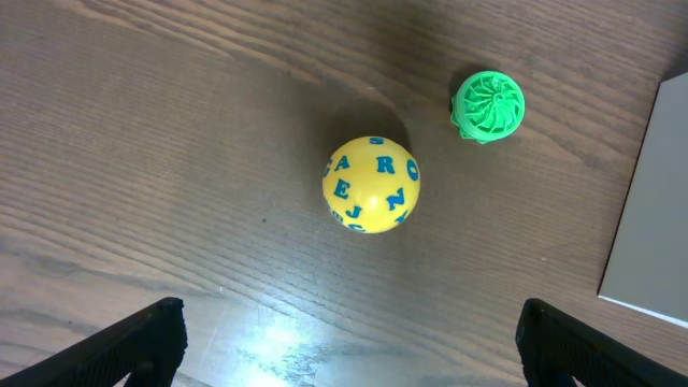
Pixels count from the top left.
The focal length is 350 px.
I want to know how far point x=671, y=221 is from the camera. (in inches)
9.3 inches
How much is the distance from point x=622, y=110 to point x=188, y=142? (in inches)
14.0 inches
What distance separates point x=428, y=104 from the camera? (in inches)
11.1 inches
Guess how far point x=443, y=312 is from the lens. (in inches)
10.7 inches
